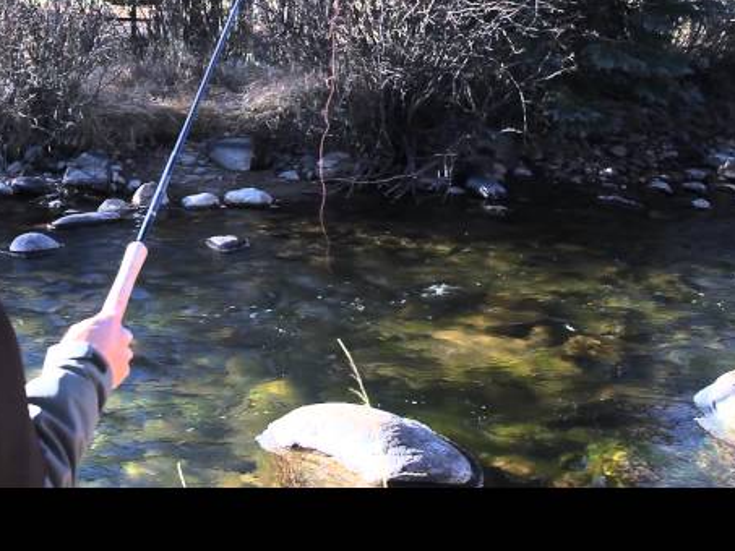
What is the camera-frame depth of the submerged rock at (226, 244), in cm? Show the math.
Opposite edges: (205, 245), (248, 242)
Physical size across the line of sight ≈ 38.3 cm
Apparent size = √((248 − 205)² + (245 − 242)²) = 43 px
Focal length ≈ 960 px
Distance from the camera = focal length × physical size ÷ apparent size = 960 × 38.3 ÷ 43 = 855.1 cm
